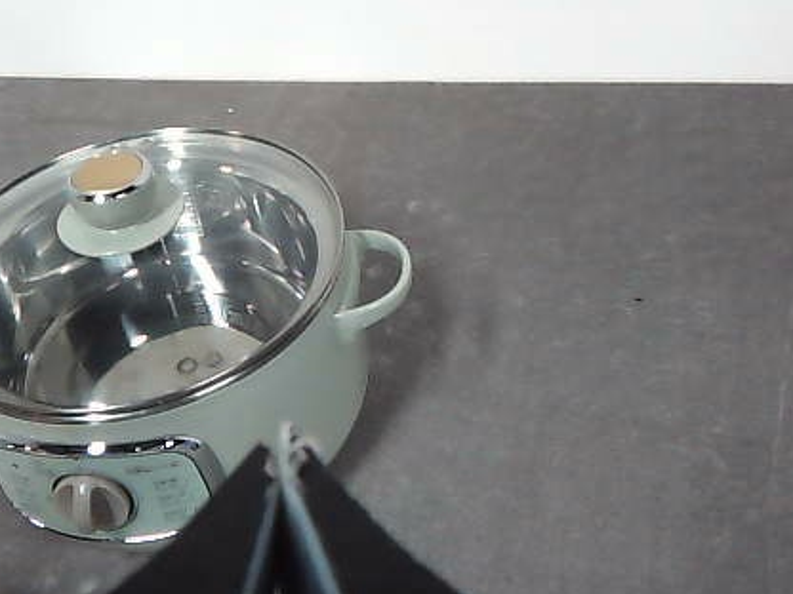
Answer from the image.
Before approaching the knob at (94,503), the arm must first move 9.6 centimeters left and 17.6 centimeters down.
The knob at (94,503) has a depth from the camera of 42.4 centimeters.
Aligning the TCP with the lid at (136,271) requires a shift to the left.
The forward offset of the lid at (136,271) from the gripper's fingertips along the gripper's axis is 41.8 centimeters.
